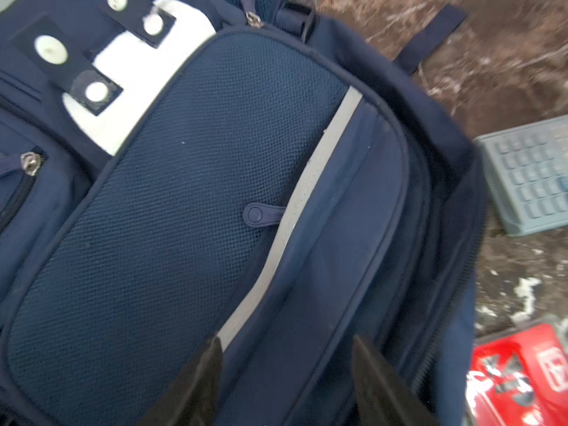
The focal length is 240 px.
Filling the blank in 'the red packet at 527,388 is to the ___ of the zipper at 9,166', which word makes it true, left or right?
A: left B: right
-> B
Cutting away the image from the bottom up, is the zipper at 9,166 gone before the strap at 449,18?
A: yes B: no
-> A
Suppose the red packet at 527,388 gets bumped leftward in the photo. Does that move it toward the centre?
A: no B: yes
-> B
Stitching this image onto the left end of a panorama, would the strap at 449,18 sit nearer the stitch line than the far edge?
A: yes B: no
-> A
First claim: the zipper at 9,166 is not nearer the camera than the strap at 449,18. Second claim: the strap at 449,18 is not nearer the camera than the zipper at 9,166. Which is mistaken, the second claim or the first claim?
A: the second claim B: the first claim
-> B
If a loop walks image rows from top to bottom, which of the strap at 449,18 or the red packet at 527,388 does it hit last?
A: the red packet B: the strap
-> A
